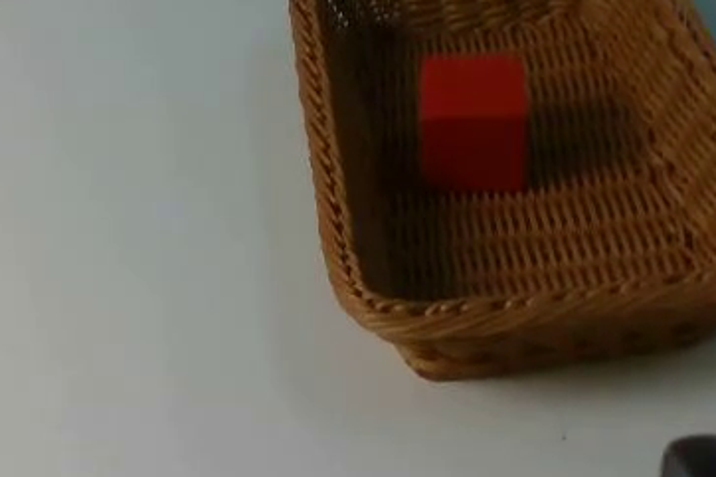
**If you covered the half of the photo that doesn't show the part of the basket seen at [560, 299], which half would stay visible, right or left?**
right

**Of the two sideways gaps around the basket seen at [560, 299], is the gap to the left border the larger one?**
yes

